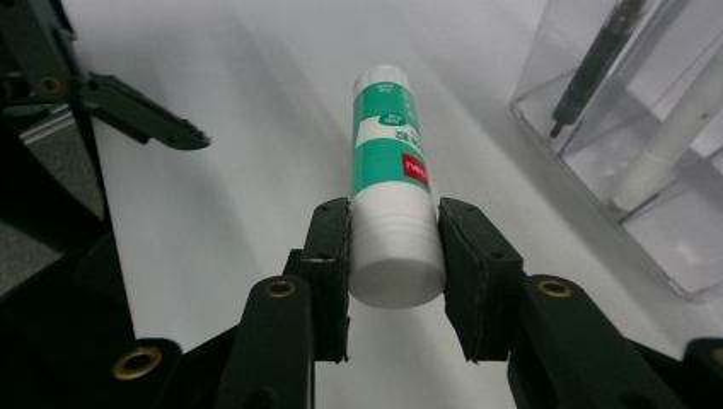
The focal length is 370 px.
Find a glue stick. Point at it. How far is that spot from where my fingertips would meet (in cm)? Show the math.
Where the fingertips would meet: at (390, 225), depth ≈ 11.2 cm
Glue stick: at (398, 278), depth ≈ 7.9 cm
Forward = object depth - fingertip depth = 7.9 - 11.2 = -3.3 cm
Right of the fingertips ≈ -0.1 cm
Down from the fingertips ≈ 0.9 cm
Straight-line distance = sqrt(forward^2 + right^2 + down^2) = sqrt((-3.3)^2 + (-0.1)^2 + 0.9^2) = 3.4 cm
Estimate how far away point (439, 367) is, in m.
0.154
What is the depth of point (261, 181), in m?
0.202
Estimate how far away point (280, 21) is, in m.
0.256
